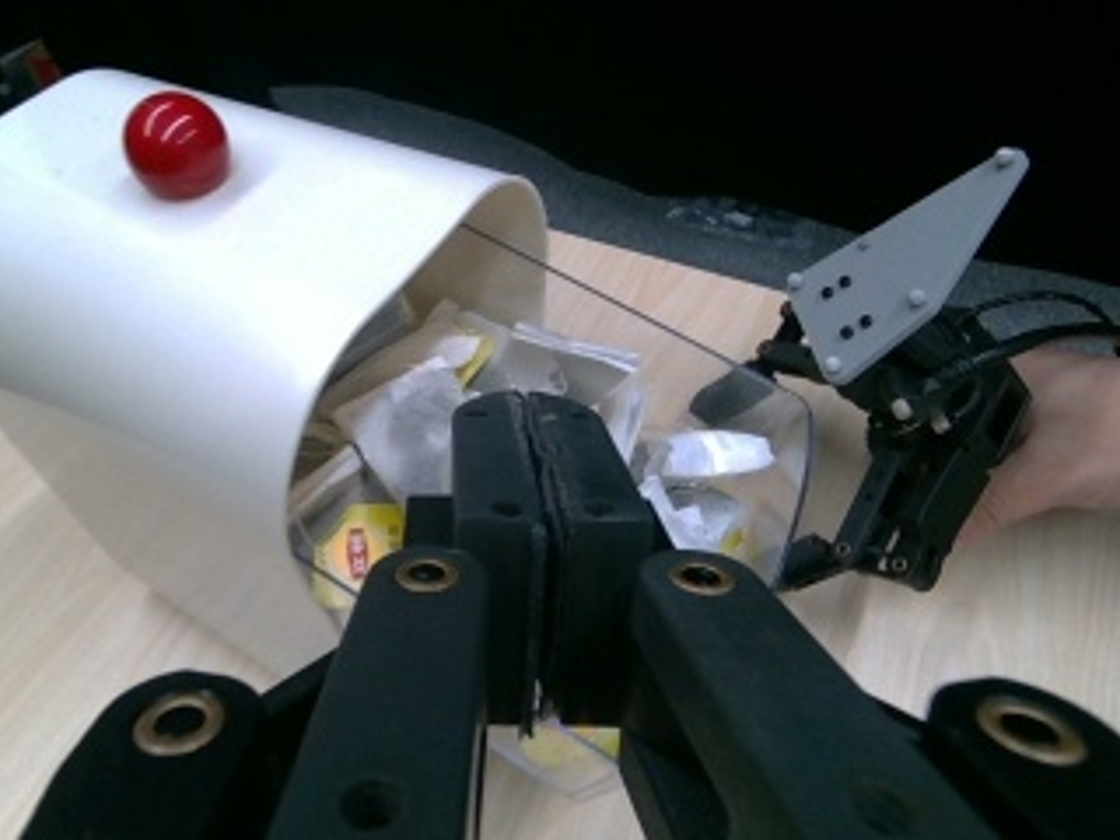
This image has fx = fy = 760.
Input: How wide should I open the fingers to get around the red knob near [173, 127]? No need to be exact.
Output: 23mm
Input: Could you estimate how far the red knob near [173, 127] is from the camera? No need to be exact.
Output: 185mm
